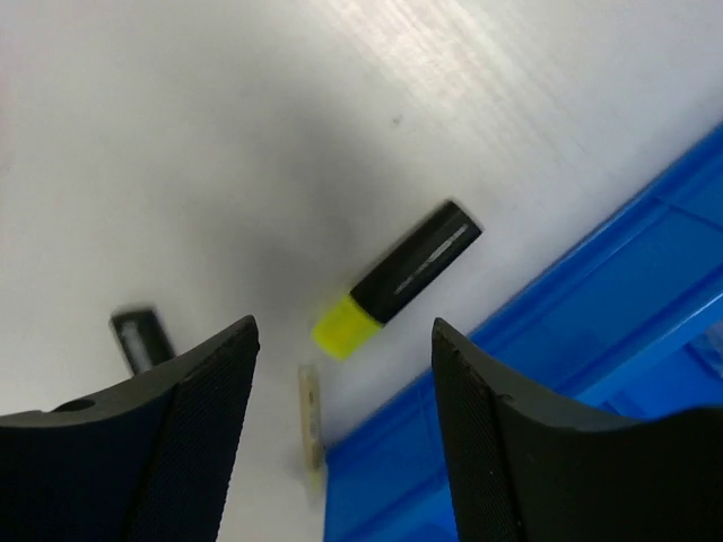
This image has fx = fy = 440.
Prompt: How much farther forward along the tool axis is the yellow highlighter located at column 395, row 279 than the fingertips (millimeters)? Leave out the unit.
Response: 61

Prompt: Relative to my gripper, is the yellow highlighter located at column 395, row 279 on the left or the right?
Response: right

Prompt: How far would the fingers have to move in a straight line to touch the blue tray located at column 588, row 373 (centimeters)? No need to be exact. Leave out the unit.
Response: 10

